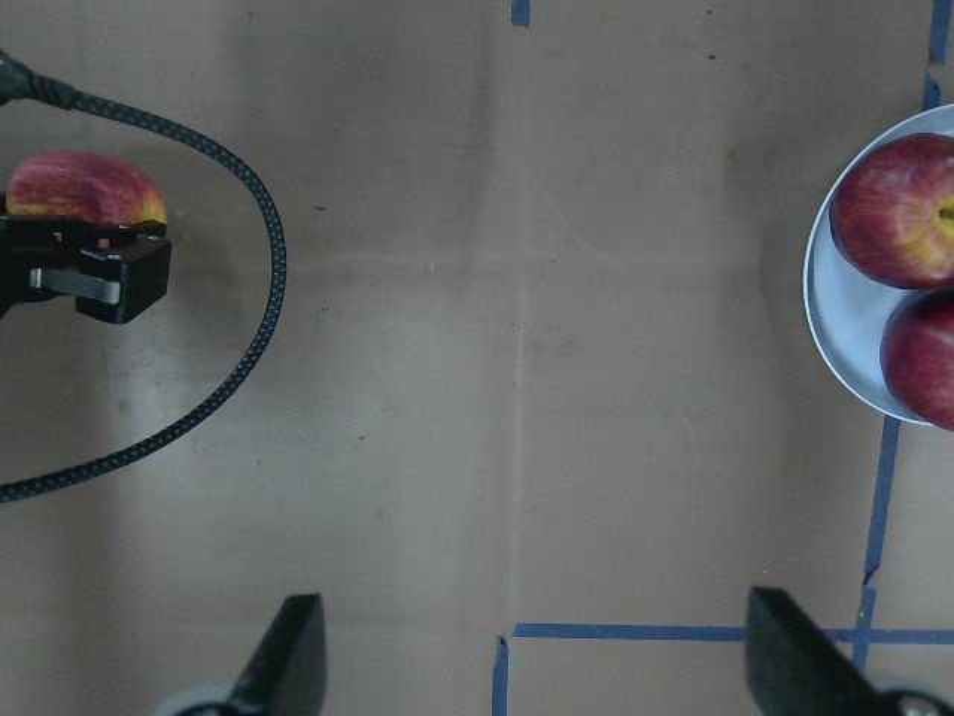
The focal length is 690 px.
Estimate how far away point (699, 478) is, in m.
0.432
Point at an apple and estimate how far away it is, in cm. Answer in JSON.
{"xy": [892, 205], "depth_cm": 33.7}
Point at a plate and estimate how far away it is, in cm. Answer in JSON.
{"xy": [850, 306], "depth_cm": 40.8}
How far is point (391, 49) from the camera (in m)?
0.389
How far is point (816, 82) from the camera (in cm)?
39.1
